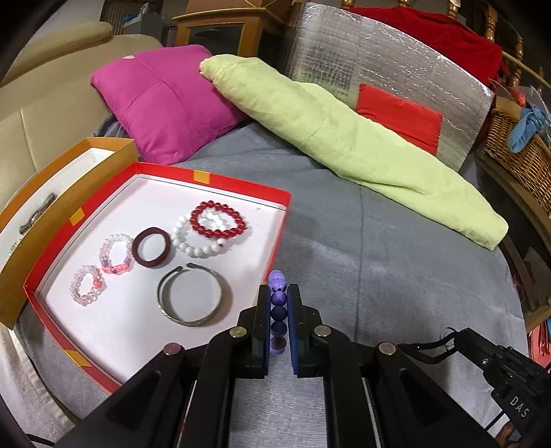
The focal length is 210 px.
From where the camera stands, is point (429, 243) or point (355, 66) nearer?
point (429, 243)

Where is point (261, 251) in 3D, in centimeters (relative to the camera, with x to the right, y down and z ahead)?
(-1.5, 1.6, 22.7)

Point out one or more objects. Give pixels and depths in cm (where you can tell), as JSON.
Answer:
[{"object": "dark ring bangle", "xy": [152, 247]}, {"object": "orange box", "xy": [65, 179]}, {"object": "metal cuff", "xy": [191, 298], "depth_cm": 17.7}, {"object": "red bead bracelet", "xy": [219, 221]}, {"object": "green rolled blanket", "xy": [344, 138], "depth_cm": 37.1}, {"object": "magenta cushion", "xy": [165, 107], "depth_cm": 30.8}]

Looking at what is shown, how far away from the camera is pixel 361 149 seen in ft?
1.258

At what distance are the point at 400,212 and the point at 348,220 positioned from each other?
5.92 inches

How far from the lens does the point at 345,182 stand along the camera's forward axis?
397 mm

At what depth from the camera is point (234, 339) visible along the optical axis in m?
0.076

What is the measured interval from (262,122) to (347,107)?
1.137ft

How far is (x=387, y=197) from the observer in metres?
0.396

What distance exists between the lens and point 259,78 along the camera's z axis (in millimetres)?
332

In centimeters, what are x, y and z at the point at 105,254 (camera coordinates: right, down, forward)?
(-19.6, 2.1, 18.6)

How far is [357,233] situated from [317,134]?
205mm

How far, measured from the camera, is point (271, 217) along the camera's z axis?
26.3 cm

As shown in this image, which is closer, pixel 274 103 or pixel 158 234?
pixel 158 234

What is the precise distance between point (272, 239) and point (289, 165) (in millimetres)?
206

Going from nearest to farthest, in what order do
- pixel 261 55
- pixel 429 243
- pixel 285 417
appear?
pixel 285 417 < pixel 429 243 < pixel 261 55

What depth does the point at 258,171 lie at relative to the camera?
353 mm

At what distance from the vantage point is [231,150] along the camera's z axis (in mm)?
394
